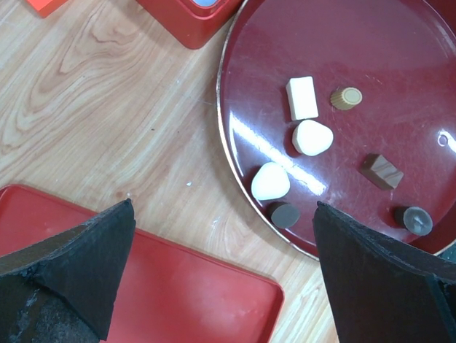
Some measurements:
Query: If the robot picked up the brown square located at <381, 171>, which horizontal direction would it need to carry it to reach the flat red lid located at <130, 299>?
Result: Left.
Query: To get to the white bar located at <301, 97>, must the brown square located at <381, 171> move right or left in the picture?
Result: Left.
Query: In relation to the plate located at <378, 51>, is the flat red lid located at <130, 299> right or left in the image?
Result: Left.
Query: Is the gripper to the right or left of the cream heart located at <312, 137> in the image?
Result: Left.
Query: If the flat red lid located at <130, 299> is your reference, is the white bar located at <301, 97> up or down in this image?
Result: Up.
